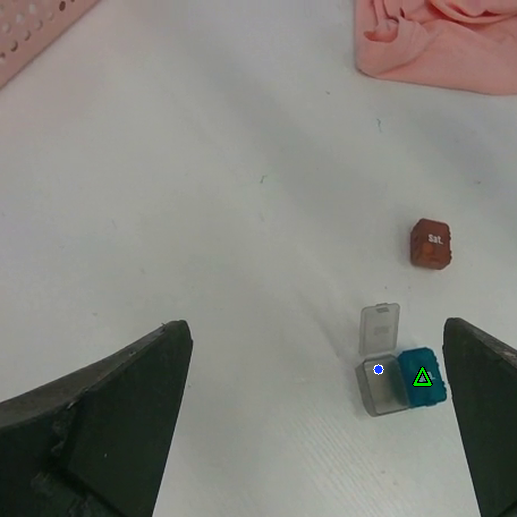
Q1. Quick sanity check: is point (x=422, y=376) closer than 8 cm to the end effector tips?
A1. No.

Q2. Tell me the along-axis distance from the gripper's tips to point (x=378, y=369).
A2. Approximately 6.3 cm.

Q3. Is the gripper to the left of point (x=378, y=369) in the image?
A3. Yes.

